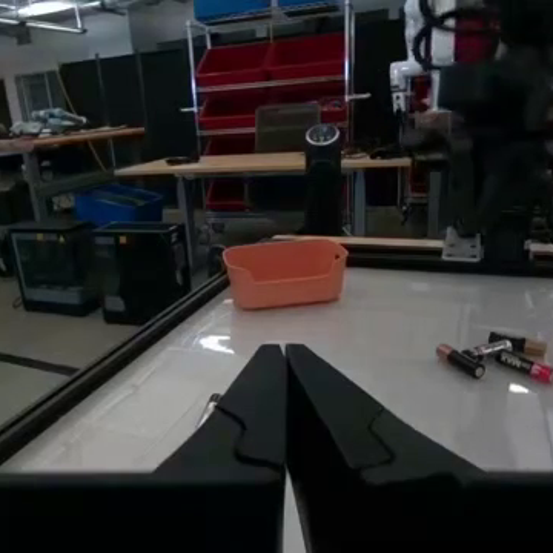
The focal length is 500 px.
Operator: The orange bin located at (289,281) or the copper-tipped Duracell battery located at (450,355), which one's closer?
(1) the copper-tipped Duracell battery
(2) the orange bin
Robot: (1)
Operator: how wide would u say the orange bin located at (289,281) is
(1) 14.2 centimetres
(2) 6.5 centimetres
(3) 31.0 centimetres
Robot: (1)
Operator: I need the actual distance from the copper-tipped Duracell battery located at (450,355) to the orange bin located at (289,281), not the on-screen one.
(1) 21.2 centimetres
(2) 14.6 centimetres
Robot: (1)
